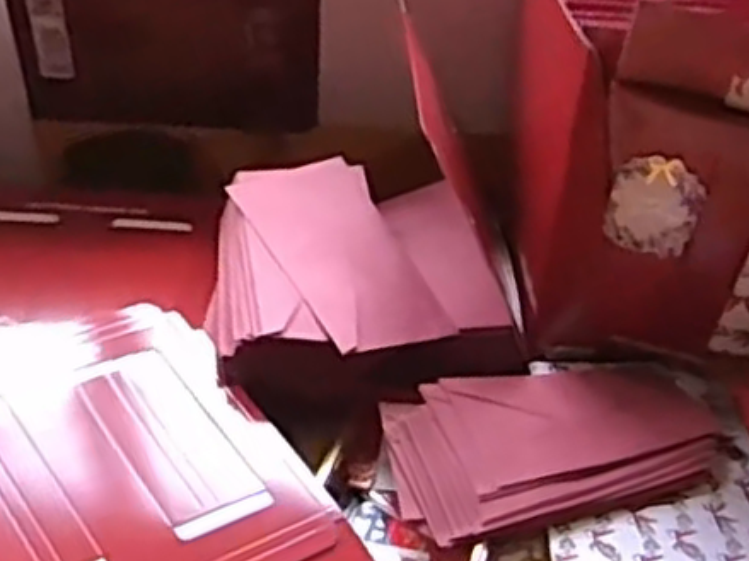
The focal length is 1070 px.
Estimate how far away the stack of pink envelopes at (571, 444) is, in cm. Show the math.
Edge pixels: (393, 478), (706, 405)
Real size ≈ 20.7 cm
Apparent size = sqrt((706 - 393)^2 + (478 - 405)^2) = 321 px
Distance from the camera = focal length * real size / apparent size = 1070 * 20.7 / 321 = 69.0 cm
